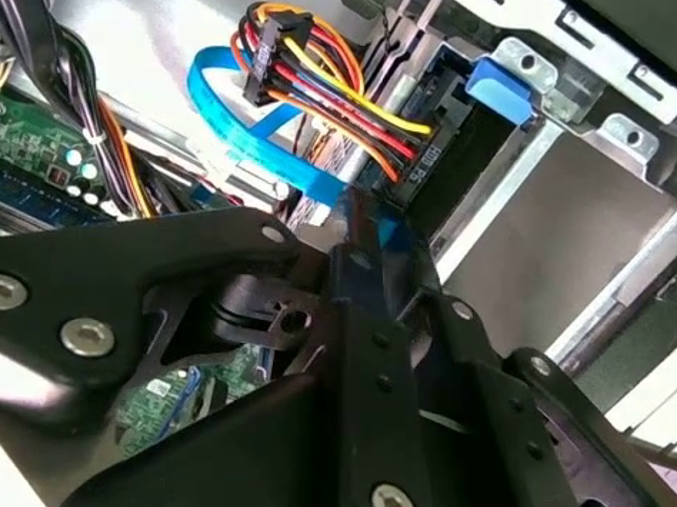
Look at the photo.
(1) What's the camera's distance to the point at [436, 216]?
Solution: 162 millimetres
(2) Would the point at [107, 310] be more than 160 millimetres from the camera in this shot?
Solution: no
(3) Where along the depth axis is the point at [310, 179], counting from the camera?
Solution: 162 millimetres
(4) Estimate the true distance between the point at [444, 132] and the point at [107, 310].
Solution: 96 millimetres
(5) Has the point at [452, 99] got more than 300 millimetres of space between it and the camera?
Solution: no
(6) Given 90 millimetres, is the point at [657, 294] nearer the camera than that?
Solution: no
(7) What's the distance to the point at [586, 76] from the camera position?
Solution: 141 millimetres
